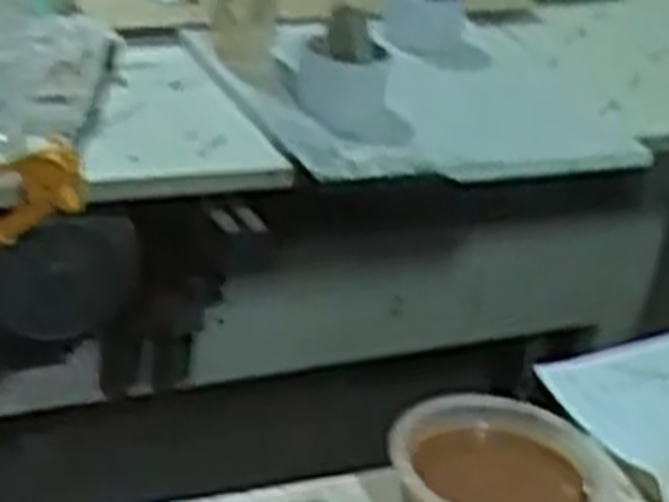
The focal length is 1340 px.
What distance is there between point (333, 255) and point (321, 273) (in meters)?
0.039

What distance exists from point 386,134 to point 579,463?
51.9 cm

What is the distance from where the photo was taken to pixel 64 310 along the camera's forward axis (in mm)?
1184

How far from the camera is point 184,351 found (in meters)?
1.593

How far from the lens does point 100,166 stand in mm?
1074

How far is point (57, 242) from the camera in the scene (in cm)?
107.7

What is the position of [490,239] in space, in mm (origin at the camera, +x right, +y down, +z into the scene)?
(207, -14, 1791)

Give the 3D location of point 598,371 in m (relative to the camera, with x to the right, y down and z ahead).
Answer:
(0.187, 0.086, 0.946)

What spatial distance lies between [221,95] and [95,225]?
21.8 centimetres

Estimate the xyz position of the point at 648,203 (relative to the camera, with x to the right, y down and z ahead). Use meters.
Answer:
(0.423, -0.062, 1.814)

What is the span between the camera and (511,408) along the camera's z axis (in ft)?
2.696

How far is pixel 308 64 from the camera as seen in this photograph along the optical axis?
4.175ft

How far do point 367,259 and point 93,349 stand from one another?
15.97 inches

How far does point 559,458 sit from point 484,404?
0.186 ft

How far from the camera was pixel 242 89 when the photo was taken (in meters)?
1.230

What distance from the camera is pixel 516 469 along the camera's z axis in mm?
818

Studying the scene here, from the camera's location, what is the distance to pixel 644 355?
3.118ft
